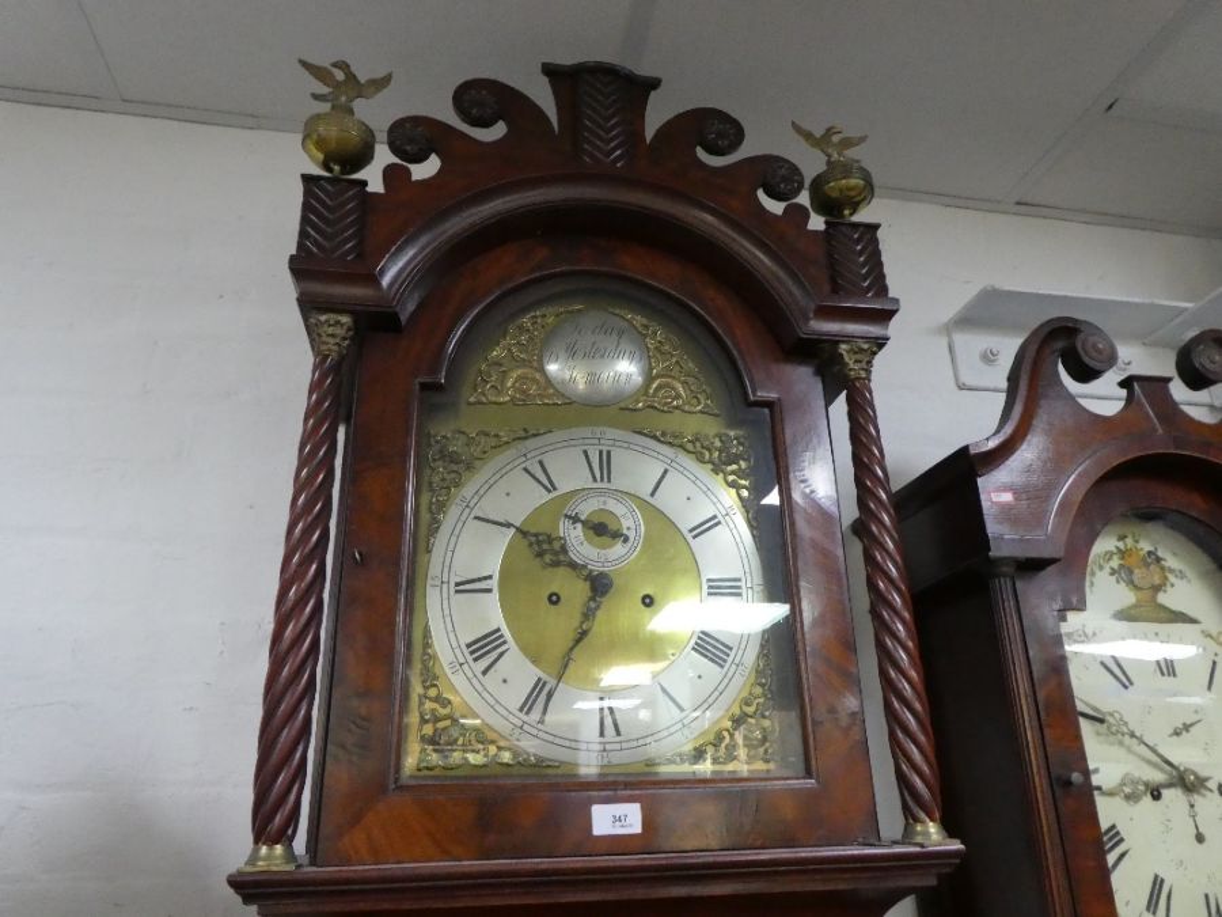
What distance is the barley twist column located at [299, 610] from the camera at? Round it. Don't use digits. one hundred nineteen centimetres
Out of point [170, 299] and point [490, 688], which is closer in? point [490, 688]
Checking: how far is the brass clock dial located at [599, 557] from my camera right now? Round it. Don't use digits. one hundred twenty-nine centimetres
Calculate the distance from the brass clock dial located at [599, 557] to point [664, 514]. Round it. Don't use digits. seven centimetres
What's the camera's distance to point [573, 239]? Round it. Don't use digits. one hundred thirty-nine centimetres
